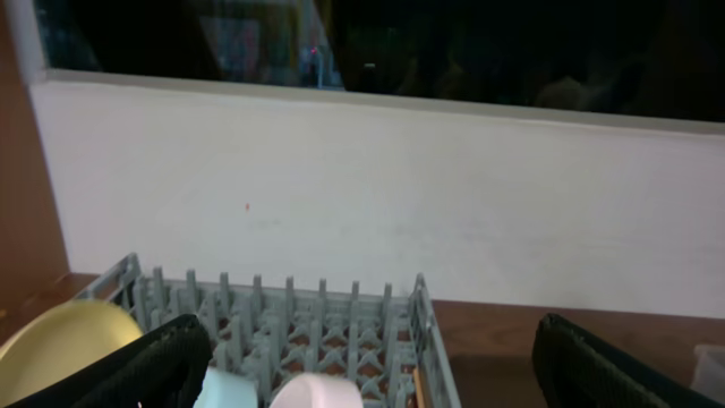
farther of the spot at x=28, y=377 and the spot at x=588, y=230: The spot at x=588, y=230
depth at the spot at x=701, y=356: 471 millimetres
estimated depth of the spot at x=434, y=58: 625 millimetres
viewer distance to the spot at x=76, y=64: 623 millimetres
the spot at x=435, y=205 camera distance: 660 millimetres
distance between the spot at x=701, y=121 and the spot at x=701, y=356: 429 millimetres
